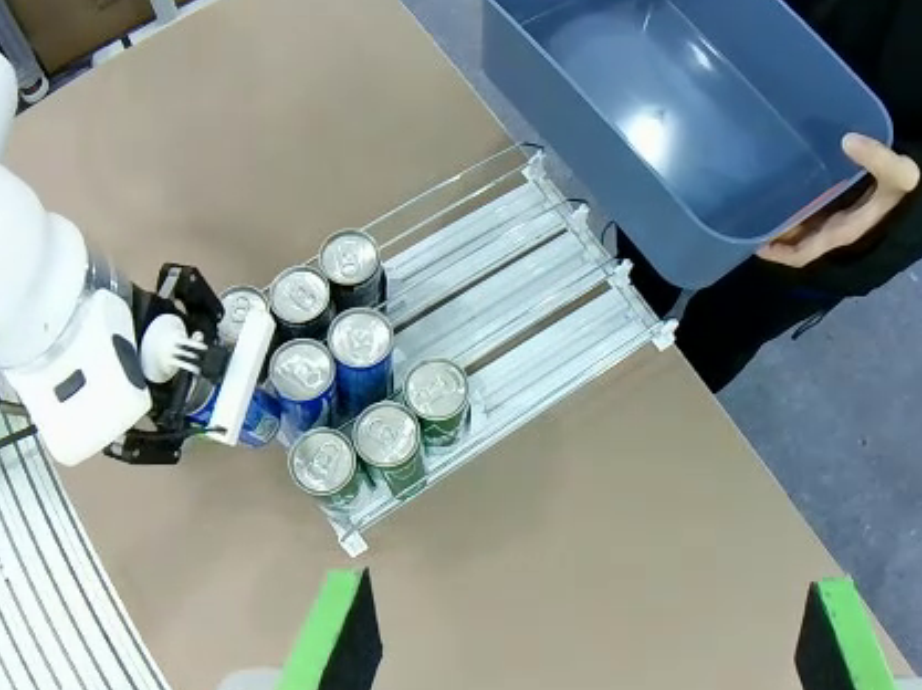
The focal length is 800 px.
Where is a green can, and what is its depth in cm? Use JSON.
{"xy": [434, 390], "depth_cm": 61.2}
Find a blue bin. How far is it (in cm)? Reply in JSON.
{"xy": [690, 98], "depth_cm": 61.1}
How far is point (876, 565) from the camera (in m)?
1.726
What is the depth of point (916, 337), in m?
1.913
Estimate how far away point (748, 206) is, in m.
0.586
